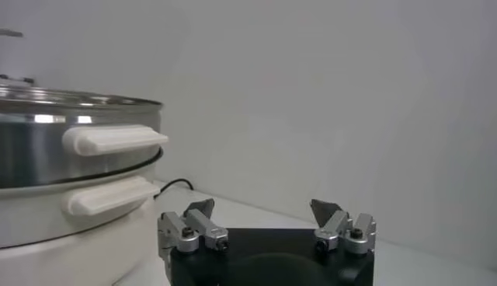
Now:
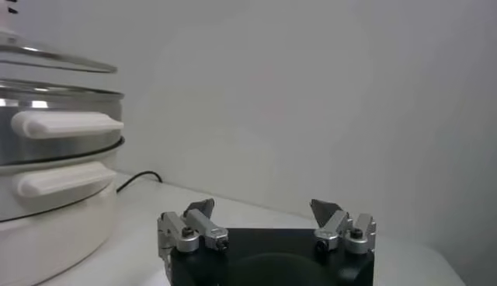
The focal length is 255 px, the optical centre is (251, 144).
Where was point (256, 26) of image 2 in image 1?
[293, 29]
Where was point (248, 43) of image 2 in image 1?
[285, 47]
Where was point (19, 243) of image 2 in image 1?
[68, 261]
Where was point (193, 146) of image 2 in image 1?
[226, 153]
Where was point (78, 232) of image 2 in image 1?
[120, 248]
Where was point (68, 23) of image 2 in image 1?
[103, 31]
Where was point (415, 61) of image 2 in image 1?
[475, 62]
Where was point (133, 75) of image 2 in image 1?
[165, 82]
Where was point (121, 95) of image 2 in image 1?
[161, 106]
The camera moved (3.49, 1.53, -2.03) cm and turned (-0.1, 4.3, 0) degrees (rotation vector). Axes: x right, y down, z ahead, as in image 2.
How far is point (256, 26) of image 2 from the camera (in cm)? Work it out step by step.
Same point in image 1: (293, 29)
Lens distortion: small
With the camera's turn undone = (293, 29) rotated by (0.1, -4.3, 0) degrees = (274, 30)
Disparity in x = 274 - 256 = 18 px
Pixels from centre = 274 - 251 = 23 px
Depth = (focal length × move right - pixels from centre × move ahead) / disparity = (255 × 3.49 - 23 × (-2.03)) / 18 = (889.95 - (-46.69)) / 18 = 936.64 / 18 = 52.0 cm
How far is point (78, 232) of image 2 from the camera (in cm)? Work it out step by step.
Same point in image 1: (120, 248)
Lens distortion: small
With the camera's turn undone = (120, 248) rotated by (0.1, -4.3, 0) degrees = (95, 252)
Disparity in y = 252 - 232 = 20 px
Pixels from centre = 252 - 144 = 108 px
Depth = (focal length × move down - pixels from centre × move ahead) / disparity = (255 × 1.53 - 108 × (-2.03)) / 20 = (390.15 - (-219.24)) / 20 = 609.39 / 20 = 30.5 cm
